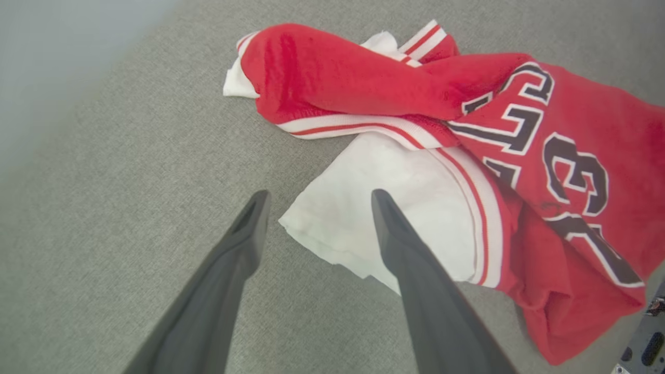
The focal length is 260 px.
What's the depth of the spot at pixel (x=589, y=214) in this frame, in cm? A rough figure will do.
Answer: 16 cm.
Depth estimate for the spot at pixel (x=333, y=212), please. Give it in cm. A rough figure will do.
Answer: 18 cm.
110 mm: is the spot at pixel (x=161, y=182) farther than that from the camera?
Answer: Yes.
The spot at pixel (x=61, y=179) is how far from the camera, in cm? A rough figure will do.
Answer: 20 cm.
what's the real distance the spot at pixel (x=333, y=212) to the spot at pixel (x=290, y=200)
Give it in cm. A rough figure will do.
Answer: 3 cm.
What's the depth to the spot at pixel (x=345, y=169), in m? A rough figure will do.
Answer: 0.18 m.
